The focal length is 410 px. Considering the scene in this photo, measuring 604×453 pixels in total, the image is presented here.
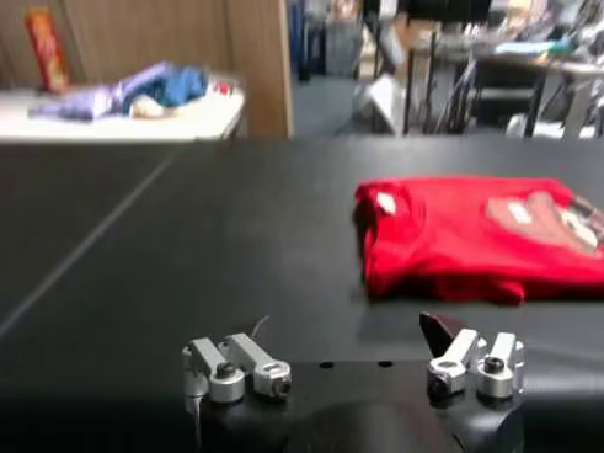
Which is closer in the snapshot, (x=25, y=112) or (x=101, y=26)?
(x=25, y=112)

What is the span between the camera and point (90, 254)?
1.382 feet

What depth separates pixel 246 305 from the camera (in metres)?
0.340

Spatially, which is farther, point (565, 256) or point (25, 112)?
point (25, 112)

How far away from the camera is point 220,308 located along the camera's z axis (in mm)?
338

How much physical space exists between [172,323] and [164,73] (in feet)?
2.776

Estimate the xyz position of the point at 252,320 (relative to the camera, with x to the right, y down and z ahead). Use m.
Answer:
(-0.038, 0.074, 0.324)

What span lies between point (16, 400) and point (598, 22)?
314.9cm

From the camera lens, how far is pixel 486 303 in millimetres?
333

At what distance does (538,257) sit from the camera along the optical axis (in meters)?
0.347

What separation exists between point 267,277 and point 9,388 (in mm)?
198

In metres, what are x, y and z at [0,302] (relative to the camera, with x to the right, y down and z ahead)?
(-0.256, 0.064, 0.361)

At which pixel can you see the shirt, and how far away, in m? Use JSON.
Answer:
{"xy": [503, 233], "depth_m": 0.374}

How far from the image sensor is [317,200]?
0.522 m

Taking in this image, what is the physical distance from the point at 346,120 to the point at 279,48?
2973 mm

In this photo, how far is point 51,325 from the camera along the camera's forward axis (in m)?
0.332

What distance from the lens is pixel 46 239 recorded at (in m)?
0.453

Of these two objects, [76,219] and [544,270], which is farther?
[76,219]
